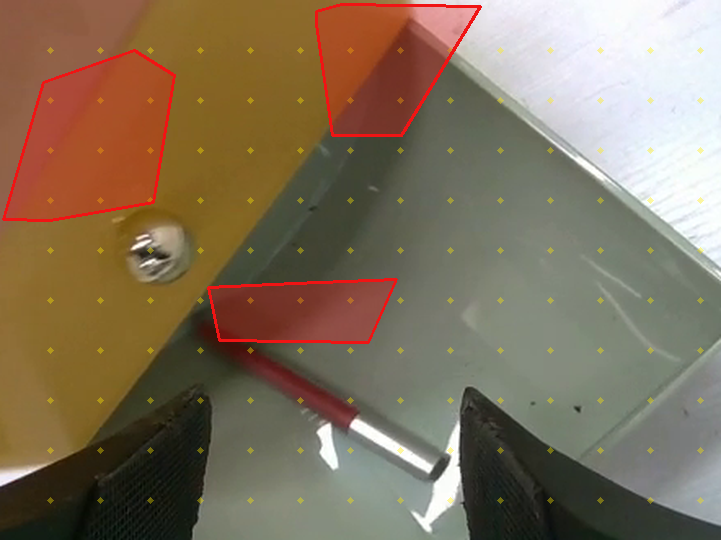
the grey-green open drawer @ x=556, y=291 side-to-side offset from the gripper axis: 79 mm to the right
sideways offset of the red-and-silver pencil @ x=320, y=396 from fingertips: 13 mm to the left
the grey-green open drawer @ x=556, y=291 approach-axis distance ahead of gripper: 81 mm
